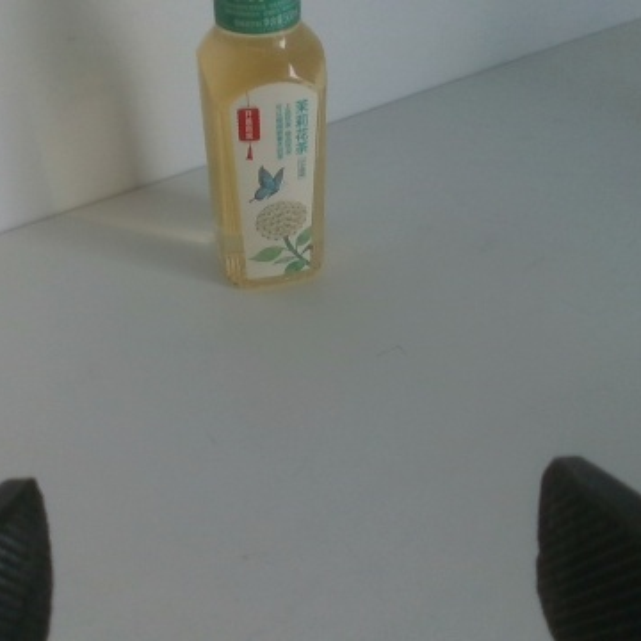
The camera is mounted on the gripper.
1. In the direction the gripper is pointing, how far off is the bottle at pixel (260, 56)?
about 29.5 centimeters
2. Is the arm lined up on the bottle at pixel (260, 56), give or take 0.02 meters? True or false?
false
